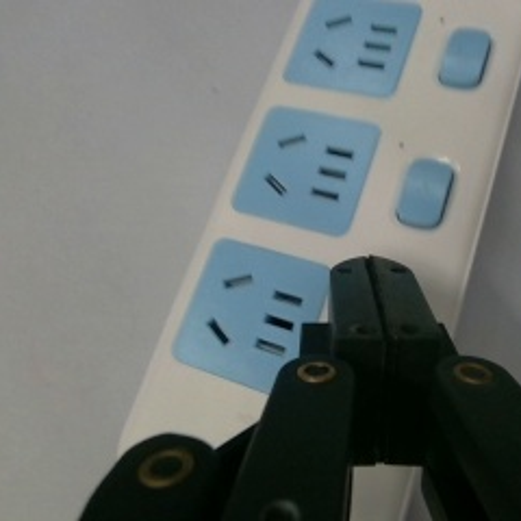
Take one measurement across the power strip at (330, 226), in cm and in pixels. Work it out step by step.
Real size ≈ 6.8 cm
Endpoints: (225, 185), (465, 279)
Size in pixels = √((465 − 225)² + (279 − 185)²) = 258 px
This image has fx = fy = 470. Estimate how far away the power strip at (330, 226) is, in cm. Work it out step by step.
Distance = focal length × real size / size in pixels = 470 × 6.8 / 258 = 12.4 cm
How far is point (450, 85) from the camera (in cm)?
12.7
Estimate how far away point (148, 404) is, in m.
0.117
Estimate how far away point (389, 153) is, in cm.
12.4
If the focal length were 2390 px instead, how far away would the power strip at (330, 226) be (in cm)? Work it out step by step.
Distance = focal length × real size / size in pixels = 2390 × 6.8 / 258 = 63.0 cm
